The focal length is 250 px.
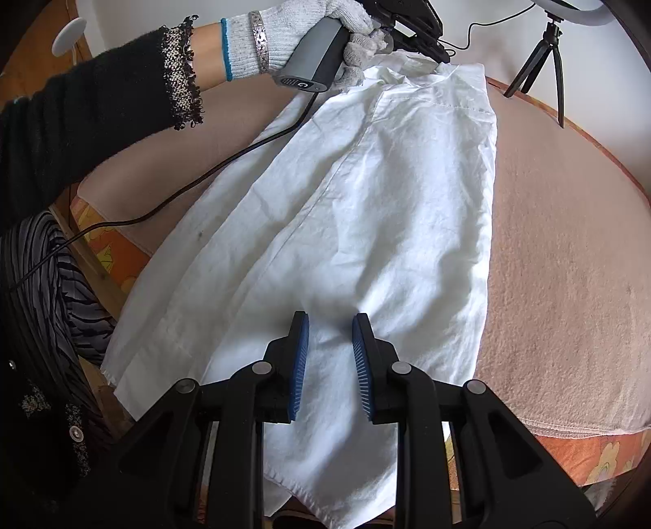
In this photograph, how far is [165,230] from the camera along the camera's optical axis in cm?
16.9

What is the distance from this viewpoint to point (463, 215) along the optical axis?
0.451 feet

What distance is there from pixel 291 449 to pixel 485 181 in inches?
7.99

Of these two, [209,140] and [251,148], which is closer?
[251,148]

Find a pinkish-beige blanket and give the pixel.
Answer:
(570, 243)

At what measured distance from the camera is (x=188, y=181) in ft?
0.633

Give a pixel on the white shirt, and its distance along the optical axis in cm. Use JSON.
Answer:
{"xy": [366, 212], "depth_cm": 14.3}

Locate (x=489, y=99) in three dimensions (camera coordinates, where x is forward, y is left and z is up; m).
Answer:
(0.244, -0.236, 0.238)

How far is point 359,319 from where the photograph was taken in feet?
0.350

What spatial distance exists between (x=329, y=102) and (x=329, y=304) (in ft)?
0.635

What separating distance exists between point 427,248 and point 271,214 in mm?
92

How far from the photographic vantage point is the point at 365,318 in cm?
10.8

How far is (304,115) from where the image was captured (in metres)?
0.206

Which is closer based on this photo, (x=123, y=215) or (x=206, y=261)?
(x=206, y=261)

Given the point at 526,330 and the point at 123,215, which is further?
the point at 123,215

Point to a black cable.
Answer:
(195, 182)

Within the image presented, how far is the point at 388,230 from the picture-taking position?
0.444ft

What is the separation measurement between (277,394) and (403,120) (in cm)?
21.0

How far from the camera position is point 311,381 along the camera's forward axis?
0.105m

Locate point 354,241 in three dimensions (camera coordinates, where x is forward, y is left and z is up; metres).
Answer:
(0.134, -0.016, 0.012)
